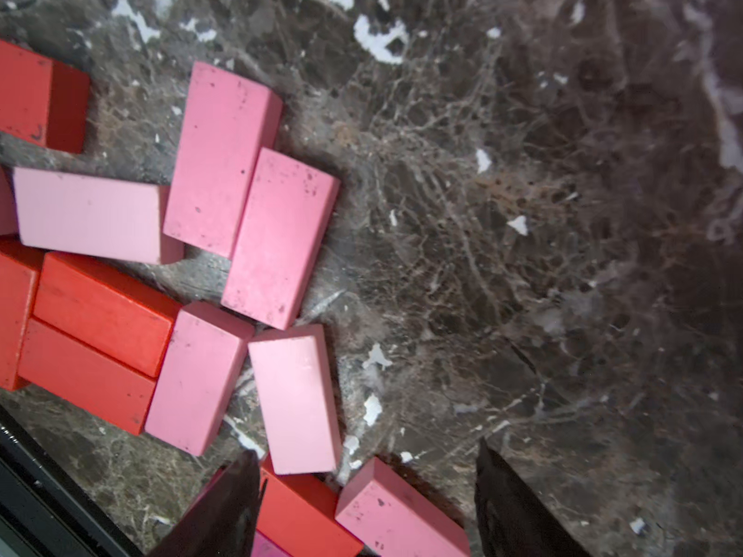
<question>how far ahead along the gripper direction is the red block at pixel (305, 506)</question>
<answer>2.4 cm.</answer>
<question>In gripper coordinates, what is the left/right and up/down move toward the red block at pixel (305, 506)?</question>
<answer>2.9 cm to the left / 6.1 cm down.</answer>
